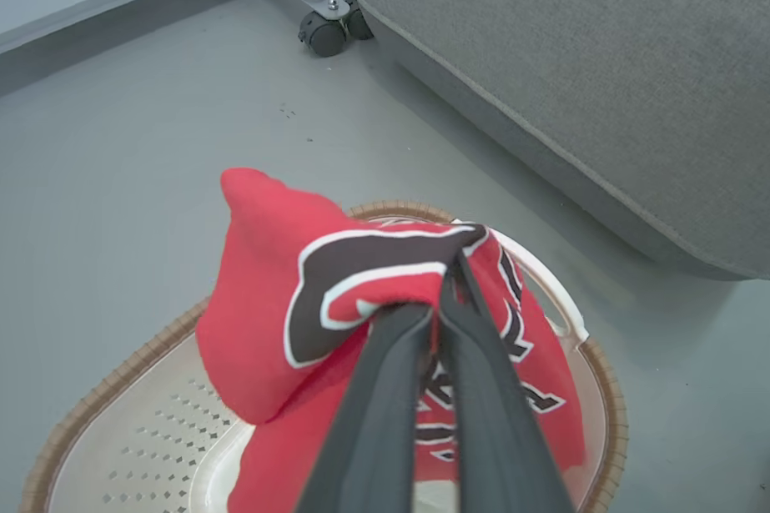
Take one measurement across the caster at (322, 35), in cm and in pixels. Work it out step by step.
Actual span ≈ 6.2 cm
Opposite edges: (300, 27), (344, 44)
Span in the image = √((344 - 300)² + (44 - 27)²) = 47 px
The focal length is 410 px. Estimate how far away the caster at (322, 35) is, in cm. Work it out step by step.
Depth = focal length × actual span / span in the image = 410 × 6.2 / 47 = 54.1 cm
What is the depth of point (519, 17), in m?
0.330
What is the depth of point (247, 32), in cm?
59.8
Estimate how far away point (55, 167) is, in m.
0.456
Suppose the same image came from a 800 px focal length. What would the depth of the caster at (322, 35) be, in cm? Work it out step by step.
Depth = focal length × actual span / span in the image = 800 × 6.2 / 47 = 105.5 cm
